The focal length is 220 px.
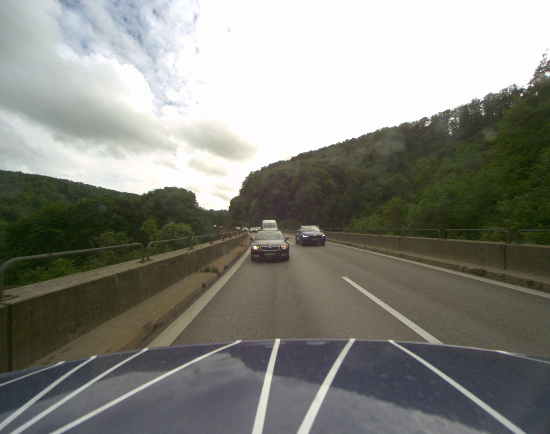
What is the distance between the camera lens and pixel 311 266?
360 inches

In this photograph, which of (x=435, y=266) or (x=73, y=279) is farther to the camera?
(x=73, y=279)

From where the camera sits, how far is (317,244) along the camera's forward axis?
63.0 feet

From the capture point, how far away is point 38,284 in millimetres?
54883

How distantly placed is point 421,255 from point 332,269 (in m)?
4.12

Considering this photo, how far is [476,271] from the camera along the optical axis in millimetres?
6637

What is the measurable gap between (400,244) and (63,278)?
78.0 metres

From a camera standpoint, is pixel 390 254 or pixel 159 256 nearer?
pixel 390 254

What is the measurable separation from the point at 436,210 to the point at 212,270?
25.6 metres

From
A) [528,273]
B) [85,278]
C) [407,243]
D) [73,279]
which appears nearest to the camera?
[528,273]

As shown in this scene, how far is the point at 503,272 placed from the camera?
5.89 meters

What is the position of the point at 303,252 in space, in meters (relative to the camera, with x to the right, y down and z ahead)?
(1.79, 2.29, 13.80)

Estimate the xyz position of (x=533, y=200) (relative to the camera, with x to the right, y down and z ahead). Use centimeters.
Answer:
(1665, -105, 1402)

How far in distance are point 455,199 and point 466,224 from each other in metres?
3.81

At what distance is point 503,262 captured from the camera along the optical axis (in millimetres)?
5930

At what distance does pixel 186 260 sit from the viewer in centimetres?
622

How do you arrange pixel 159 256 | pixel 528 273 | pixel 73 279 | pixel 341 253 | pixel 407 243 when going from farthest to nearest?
pixel 73 279 > pixel 159 256 > pixel 341 253 > pixel 407 243 > pixel 528 273

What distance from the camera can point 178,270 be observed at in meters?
5.70

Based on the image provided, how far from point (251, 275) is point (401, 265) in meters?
6.12

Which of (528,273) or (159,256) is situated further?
(159,256)

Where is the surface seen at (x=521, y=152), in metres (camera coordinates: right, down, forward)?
(28.29, -7.43, 25.32)

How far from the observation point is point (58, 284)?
57.0 m

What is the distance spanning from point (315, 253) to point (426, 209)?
18.0 metres
